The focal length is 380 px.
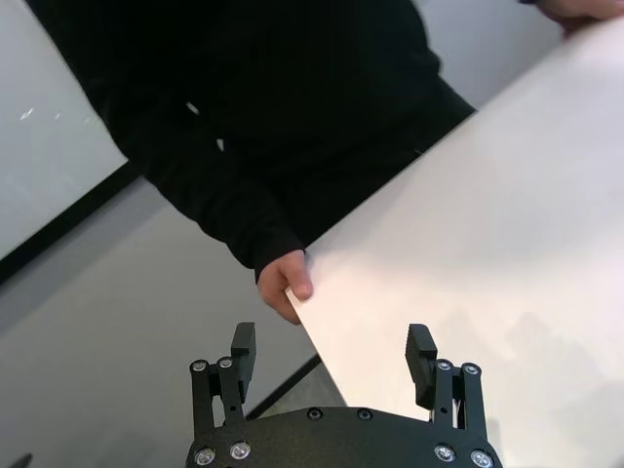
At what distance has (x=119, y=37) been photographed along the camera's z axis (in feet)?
1.43

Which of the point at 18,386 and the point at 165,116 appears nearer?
the point at 165,116

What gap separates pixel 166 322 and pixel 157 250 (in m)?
0.28

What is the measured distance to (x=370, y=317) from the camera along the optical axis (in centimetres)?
34.0

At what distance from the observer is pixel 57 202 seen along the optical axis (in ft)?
3.84

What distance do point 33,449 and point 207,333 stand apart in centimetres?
70.8

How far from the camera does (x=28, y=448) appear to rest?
133.3 centimetres

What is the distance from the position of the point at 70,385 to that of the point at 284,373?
2.588 ft

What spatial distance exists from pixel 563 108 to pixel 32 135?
129.2 cm

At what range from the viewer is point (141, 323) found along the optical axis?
1.36 m

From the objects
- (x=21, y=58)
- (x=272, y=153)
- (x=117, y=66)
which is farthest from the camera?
(x=21, y=58)

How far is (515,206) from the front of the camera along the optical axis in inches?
13.29

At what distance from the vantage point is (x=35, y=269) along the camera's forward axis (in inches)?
47.15

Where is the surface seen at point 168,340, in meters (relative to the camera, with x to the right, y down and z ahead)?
(-0.514, 0.379, 1.407)

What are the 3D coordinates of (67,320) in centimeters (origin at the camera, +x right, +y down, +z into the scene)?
(-80.2, 27.5, 126.9)

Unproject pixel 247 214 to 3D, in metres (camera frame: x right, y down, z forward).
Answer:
(-0.077, -0.031, 0.489)

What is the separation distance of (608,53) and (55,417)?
5.765 ft

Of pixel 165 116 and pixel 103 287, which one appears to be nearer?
pixel 165 116

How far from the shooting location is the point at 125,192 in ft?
4.04

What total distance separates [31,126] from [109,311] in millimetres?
626

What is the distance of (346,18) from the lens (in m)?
0.46

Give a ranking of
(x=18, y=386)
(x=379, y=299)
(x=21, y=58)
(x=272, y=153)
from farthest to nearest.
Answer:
(x=18, y=386)
(x=21, y=58)
(x=272, y=153)
(x=379, y=299)

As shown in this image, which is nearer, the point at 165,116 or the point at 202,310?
the point at 165,116
